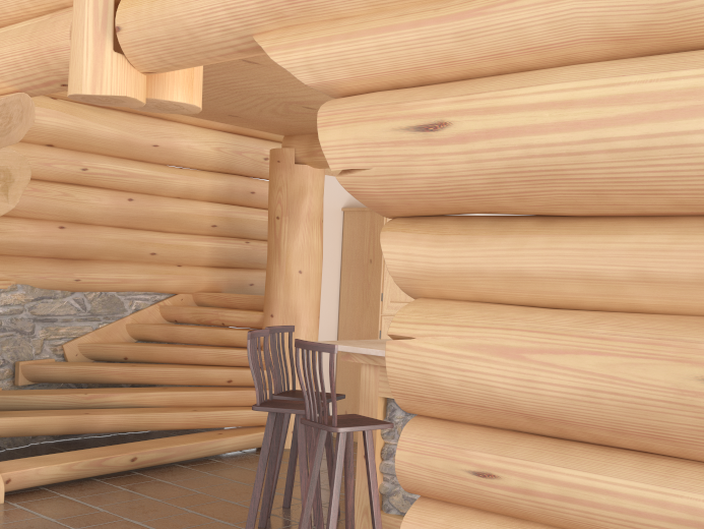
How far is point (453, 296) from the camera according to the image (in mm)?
3437

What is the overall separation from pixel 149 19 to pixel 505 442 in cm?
285

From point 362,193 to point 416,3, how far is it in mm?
775

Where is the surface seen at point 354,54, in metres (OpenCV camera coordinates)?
(0.01, -0.85, 3.70)

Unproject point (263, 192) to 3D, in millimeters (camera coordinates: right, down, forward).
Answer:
(-988, -803, 10249)

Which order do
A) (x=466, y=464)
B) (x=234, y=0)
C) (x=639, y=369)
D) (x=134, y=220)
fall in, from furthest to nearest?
(x=134, y=220)
(x=234, y=0)
(x=466, y=464)
(x=639, y=369)

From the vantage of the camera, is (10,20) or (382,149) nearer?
(382,149)

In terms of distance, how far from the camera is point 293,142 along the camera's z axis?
28.9ft

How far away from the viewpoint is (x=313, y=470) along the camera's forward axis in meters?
5.25

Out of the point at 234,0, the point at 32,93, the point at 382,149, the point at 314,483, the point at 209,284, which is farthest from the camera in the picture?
the point at 209,284

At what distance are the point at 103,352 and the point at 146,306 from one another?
0.75m

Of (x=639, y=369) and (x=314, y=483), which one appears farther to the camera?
(x=314, y=483)

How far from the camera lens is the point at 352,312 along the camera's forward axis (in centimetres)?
934

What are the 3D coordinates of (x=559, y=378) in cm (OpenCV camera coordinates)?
(68, 37, 290)

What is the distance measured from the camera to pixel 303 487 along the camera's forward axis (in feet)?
18.5

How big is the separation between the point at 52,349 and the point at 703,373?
7161 millimetres

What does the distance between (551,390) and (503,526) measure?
0.56m

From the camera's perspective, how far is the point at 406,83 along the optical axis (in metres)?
3.64

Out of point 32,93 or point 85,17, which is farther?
point 32,93

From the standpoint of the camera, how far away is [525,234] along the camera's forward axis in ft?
10.5

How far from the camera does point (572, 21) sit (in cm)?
301

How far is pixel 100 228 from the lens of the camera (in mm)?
8842

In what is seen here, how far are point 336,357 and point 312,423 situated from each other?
432cm
